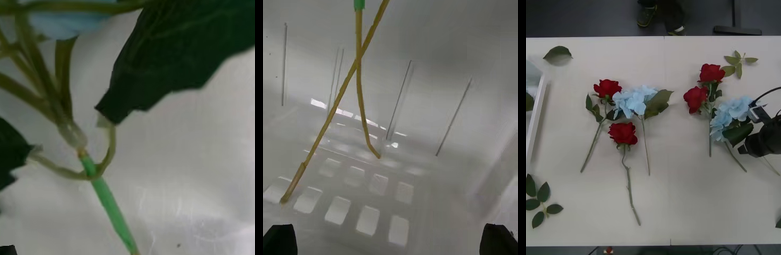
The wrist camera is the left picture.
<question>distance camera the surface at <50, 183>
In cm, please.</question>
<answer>About 11.6 cm.</answer>
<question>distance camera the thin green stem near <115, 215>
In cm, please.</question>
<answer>About 11.8 cm.</answer>
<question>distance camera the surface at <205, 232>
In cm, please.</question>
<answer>About 11.7 cm.</answer>
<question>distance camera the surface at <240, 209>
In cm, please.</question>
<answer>About 11.3 cm.</answer>
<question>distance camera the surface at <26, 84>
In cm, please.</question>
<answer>About 10.5 cm.</answer>
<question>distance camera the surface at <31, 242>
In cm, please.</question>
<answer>About 12.5 cm.</answer>
